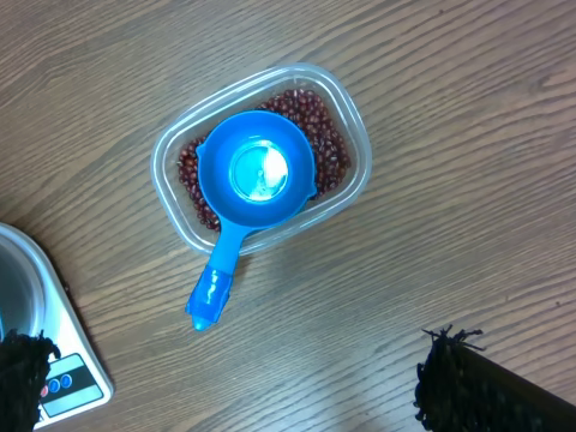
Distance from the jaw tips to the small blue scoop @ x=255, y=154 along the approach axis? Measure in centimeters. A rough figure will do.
Close to 24 centimeters.
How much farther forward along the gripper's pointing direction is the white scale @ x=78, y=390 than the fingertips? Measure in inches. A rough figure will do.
Around 8 inches to go.
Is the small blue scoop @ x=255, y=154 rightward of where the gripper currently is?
Yes
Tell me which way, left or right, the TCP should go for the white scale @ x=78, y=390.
Hmm, left.
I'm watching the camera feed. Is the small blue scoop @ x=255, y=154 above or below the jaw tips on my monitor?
The small blue scoop @ x=255, y=154 appears above the jaw tips in the photo.
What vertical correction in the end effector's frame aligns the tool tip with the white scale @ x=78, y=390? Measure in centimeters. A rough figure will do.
You'd move 25 centimeters down.
